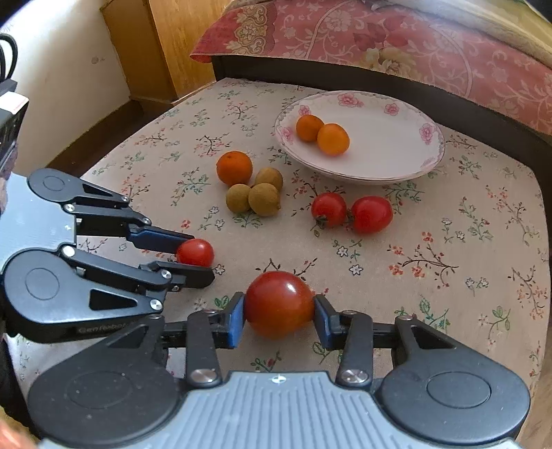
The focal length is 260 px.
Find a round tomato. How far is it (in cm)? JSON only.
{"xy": [372, 212], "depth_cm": 18.6}
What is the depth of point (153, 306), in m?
0.120
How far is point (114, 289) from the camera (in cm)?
10.8
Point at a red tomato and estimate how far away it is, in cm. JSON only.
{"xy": [278, 306], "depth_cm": 12.4}
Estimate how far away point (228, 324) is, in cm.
9.8
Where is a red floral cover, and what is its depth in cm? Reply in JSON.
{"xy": [393, 39], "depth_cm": 24.4}
